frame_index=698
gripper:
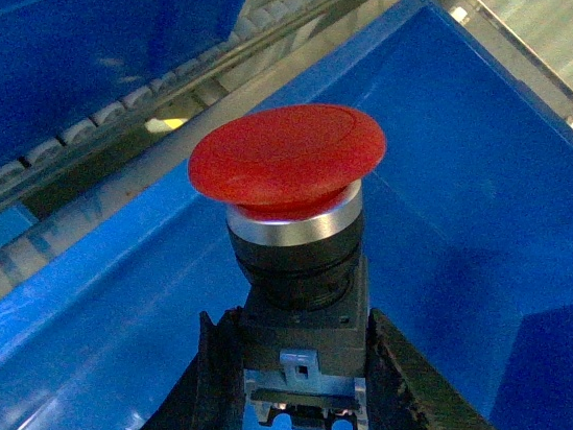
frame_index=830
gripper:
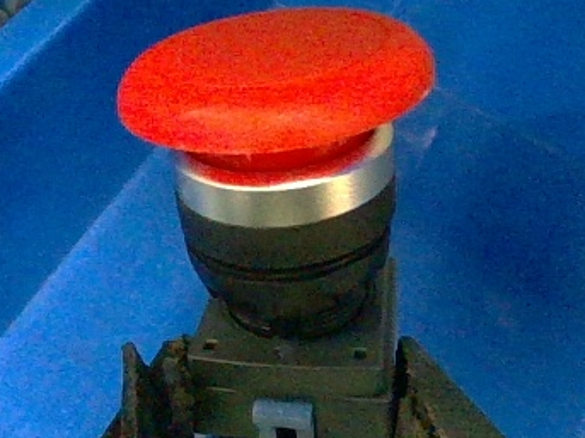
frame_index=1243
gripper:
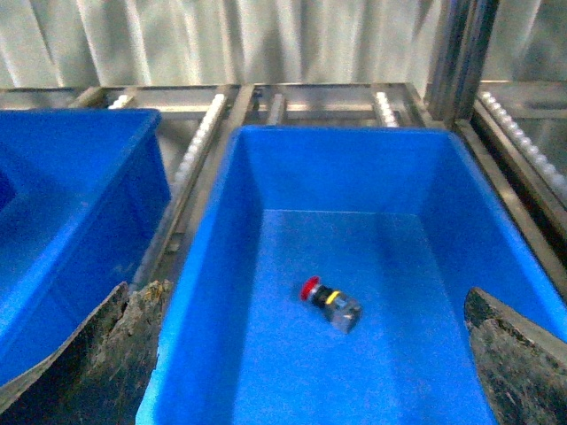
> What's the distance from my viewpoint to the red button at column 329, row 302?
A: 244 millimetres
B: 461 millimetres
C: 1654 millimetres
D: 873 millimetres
B
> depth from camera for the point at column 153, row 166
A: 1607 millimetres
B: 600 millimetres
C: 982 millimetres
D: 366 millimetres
B
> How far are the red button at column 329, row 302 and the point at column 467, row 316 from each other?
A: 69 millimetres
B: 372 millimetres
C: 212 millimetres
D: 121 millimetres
B
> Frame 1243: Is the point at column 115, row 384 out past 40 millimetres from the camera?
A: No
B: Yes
B
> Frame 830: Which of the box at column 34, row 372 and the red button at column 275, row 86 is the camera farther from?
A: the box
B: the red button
A
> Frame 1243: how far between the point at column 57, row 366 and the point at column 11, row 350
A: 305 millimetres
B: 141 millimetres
A
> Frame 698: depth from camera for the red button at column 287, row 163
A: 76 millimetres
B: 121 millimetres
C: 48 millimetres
A
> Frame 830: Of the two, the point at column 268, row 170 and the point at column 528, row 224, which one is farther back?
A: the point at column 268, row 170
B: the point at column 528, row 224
B
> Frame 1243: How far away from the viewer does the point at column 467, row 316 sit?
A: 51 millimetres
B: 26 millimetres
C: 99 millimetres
C
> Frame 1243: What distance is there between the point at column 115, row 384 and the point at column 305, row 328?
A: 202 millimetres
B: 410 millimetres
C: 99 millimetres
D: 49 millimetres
B
